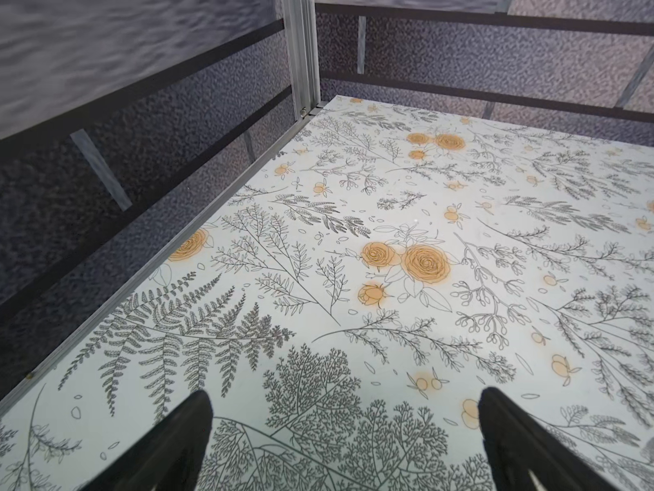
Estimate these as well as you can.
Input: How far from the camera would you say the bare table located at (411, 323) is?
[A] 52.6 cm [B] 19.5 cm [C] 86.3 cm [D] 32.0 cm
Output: B
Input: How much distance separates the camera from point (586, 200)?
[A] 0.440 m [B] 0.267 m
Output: B
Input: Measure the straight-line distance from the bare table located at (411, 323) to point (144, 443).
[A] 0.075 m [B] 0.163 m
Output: B
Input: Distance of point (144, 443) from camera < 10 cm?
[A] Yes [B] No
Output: A
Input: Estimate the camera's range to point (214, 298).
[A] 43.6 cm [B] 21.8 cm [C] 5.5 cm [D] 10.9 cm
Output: B
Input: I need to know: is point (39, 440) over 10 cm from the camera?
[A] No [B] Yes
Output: B
